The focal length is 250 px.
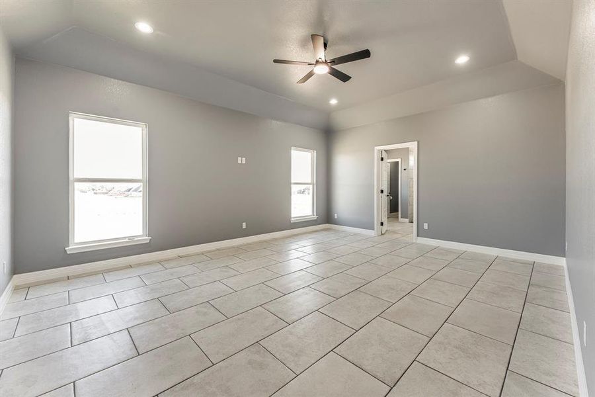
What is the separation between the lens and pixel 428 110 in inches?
199

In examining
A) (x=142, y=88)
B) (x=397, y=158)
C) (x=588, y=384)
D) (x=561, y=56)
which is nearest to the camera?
(x=588, y=384)

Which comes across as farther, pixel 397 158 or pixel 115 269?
pixel 397 158

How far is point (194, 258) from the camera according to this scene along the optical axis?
13.6 ft

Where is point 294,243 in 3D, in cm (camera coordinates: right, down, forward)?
(-6, 96, 530)

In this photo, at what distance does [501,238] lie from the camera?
4273 millimetres

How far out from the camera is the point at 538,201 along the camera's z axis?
392cm

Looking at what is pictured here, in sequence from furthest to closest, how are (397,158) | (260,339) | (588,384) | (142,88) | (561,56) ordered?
(397,158), (142,88), (561,56), (260,339), (588,384)

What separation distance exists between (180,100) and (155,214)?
2013 millimetres

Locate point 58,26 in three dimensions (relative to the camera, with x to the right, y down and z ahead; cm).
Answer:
(-268, -192, 277)

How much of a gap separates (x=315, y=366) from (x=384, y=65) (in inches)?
157

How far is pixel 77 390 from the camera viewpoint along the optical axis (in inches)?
57.5

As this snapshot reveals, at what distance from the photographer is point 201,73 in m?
3.96

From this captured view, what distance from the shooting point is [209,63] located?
373 centimetres

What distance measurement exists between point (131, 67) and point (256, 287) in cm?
356

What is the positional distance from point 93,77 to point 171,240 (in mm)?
2643

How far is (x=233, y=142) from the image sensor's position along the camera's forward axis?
16.6 ft

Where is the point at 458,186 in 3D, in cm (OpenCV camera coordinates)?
(310, -22, 475)

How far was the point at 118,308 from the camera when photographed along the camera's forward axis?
96.8 inches

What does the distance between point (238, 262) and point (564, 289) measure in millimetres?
4191

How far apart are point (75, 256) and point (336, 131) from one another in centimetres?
601

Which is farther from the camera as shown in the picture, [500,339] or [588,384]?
[500,339]

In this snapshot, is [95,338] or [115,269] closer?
[95,338]
